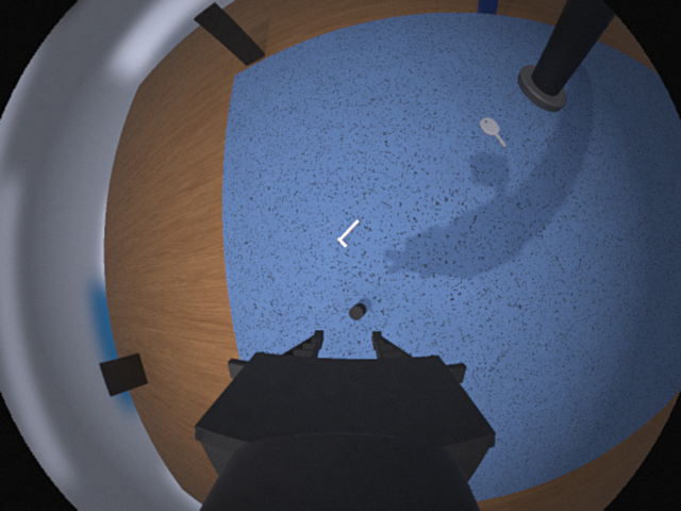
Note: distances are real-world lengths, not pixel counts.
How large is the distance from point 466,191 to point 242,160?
359 mm

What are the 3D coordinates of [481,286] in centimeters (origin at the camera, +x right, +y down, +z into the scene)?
(17.1, 3.8, 23.9)

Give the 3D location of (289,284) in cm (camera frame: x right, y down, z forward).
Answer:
(-7.2, 4.2, 31.8)

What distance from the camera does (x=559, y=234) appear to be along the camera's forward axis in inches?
7.93

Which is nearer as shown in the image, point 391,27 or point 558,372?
point 558,372

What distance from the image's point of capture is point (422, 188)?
263 mm

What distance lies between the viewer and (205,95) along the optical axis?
1510mm

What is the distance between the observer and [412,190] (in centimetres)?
26.7

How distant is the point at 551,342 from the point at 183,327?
2072 mm

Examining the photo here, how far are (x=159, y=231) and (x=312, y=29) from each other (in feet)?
7.198

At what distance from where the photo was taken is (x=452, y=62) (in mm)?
241

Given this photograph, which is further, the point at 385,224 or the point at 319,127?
the point at 319,127

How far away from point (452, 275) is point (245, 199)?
0.329 meters

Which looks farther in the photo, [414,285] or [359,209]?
[359,209]

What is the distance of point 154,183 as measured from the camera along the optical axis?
5.580 ft

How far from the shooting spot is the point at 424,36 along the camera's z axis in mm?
252

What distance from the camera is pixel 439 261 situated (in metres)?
0.256
